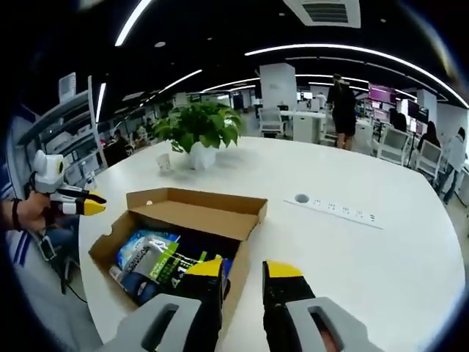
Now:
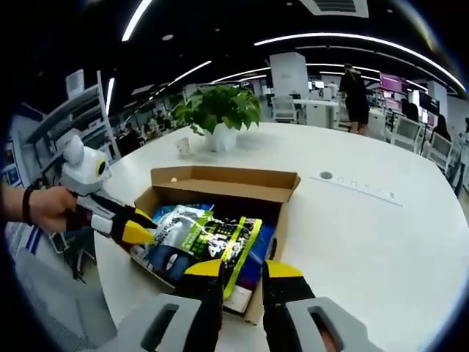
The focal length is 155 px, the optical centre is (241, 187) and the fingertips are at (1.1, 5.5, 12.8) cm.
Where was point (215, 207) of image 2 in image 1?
[181, 238]
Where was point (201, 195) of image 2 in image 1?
[169, 225]
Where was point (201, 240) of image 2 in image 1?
[166, 270]
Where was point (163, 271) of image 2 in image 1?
[135, 296]
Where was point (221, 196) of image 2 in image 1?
[186, 229]
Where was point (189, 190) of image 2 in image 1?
[159, 219]
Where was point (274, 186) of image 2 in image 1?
[243, 212]
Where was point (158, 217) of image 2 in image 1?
[134, 240]
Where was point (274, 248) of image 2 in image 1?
[227, 290]
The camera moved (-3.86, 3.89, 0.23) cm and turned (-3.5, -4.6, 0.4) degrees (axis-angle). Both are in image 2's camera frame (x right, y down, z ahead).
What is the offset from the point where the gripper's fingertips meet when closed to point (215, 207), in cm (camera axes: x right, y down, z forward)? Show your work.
In image 1: (181, 238)
Lens distortion: too large to triangulate
Depth by eye ≈ 24.8 cm
Right of the camera = (x - centre x) × depth / focal length = (215 - 241) × 24.8 / 155 = -4.2 cm
Down from the camera = (y - centre y) × depth / focal length = (207 - 187) × 24.8 / 155 = 3.2 cm
Offset = (right, down, depth) - fingertips = (-4.2, 3.2, 24.8) - (1.1, 5.5, 12.8) = (-5.3, -2.3, 12.0) cm
Between the fingers? no
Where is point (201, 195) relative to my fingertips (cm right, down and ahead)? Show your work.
In image 1: (169, 225)
Lens distortion: too large to triangulate
Depth by eye ≈ 26.2 cm
Right of the camera = (x - centre x) × depth / focal length = (201 - 241) × 26.2 / 155 = -6.8 cm
Down from the camera = (y - centre y) × depth / focal length = (195 - 187) × 26.2 / 155 = 1.4 cm
Offset = (right, down, depth) - fingertips = (-6.8, 1.4, 26.2) - (1.1, 5.5, 12.8) = (-7.9, -4.1, 13.4) cm
Between the fingers? no
